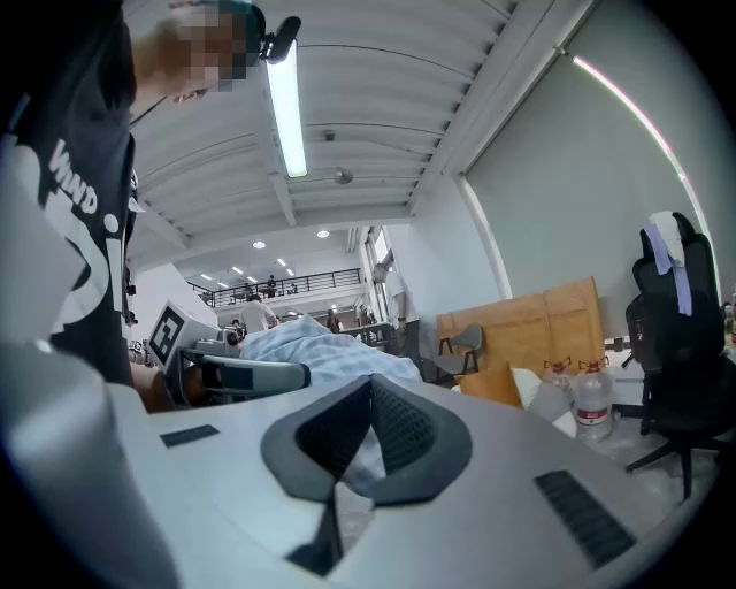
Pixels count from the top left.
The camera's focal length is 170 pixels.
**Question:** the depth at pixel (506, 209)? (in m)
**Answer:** 1.298 m.

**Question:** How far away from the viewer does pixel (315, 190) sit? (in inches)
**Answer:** 79.3 in.

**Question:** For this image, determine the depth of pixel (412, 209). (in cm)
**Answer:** 257.2 cm.

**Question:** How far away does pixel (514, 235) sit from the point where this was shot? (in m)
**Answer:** 1.284 m.

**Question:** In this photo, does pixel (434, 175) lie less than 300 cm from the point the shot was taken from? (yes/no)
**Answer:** Yes.

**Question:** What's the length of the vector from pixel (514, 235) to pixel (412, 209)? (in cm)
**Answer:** 164.4 cm.

